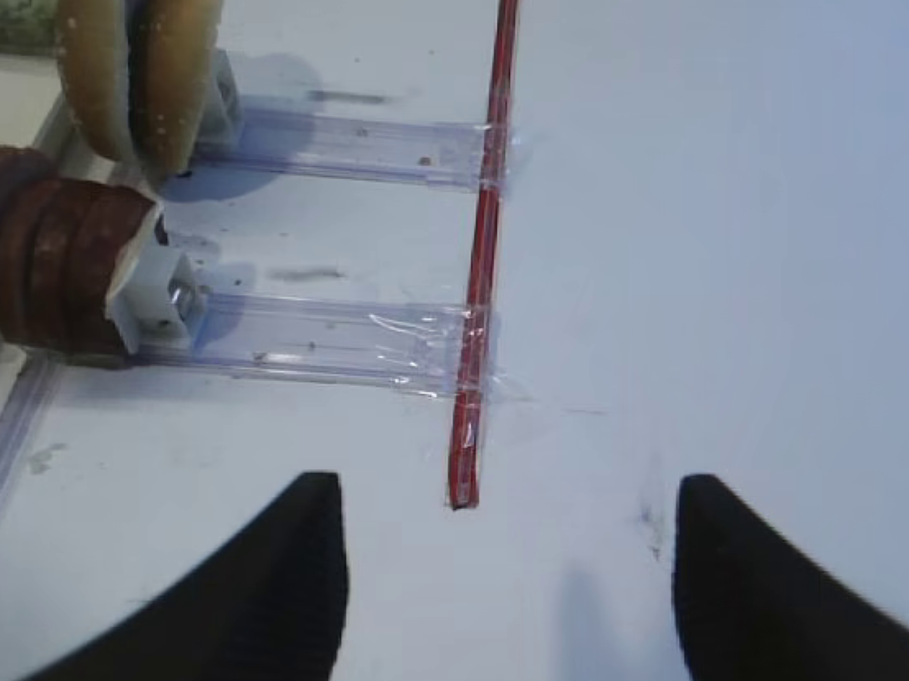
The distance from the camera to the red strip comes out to 36.9 cm.
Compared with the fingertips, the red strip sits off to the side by 1.0 cm to the left.
